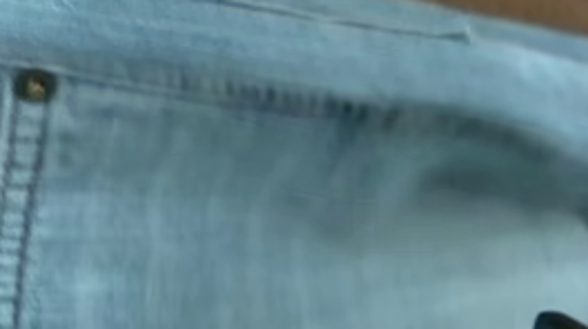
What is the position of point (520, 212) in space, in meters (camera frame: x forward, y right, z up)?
(0.320, 0.092, -0.019)

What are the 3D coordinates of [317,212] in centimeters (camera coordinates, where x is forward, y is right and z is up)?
(27.3, 0.8, -1.7)

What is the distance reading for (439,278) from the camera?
0.974 ft

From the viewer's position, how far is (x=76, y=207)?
0.747 ft

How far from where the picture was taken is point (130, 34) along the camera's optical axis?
0.741ft

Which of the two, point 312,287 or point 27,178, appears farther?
point 312,287

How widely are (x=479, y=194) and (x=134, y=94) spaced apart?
15.1 centimetres

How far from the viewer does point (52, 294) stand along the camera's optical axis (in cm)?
22.1

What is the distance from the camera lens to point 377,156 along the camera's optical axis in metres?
0.282

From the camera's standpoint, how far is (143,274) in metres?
0.238

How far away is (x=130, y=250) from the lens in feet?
0.775

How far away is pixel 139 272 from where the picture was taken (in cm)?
23.7

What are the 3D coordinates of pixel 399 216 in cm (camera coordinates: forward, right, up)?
(29.1, 3.9, -2.0)

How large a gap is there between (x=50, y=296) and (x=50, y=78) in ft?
0.225

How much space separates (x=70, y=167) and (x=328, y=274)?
0.339 feet

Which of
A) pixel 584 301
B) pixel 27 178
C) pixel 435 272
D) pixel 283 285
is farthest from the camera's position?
pixel 584 301

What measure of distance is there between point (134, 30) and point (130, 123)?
3.1 cm

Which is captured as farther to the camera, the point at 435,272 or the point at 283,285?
the point at 435,272

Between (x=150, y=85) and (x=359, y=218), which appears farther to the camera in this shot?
(x=359, y=218)

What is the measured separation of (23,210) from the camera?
0.218 metres

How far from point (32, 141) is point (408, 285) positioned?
6.00 inches

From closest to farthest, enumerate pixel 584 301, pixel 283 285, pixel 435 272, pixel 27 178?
pixel 27 178 < pixel 283 285 < pixel 435 272 < pixel 584 301

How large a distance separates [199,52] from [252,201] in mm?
58
